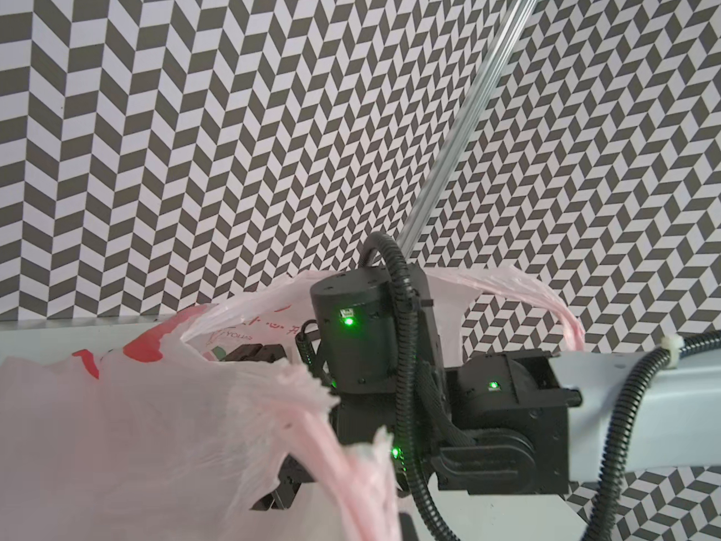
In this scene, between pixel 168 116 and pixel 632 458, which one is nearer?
pixel 632 458

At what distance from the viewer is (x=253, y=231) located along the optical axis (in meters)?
0.586

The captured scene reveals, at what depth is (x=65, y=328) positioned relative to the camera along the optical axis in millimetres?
434

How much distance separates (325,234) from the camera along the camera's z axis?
0.692 m

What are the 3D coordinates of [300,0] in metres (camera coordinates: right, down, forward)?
(-0.069, -0.293, 0.473)

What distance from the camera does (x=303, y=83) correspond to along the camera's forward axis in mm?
526

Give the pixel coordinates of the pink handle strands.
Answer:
[362, 521]

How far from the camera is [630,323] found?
601mm

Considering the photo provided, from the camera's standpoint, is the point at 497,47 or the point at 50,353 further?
the point at 497,47

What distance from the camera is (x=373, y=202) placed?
2.411 ft

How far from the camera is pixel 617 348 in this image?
24.00 inches

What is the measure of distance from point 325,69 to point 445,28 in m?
0.237

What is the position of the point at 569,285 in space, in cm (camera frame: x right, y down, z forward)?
(37.8, 2.7, 65.9)

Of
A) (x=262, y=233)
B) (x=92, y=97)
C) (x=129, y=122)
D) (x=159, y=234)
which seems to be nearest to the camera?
(x=92, y=97)

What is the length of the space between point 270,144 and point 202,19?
0.488 feet

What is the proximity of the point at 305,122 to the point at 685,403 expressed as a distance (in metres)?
0.517

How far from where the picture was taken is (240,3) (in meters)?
0.434

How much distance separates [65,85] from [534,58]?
70.5cm
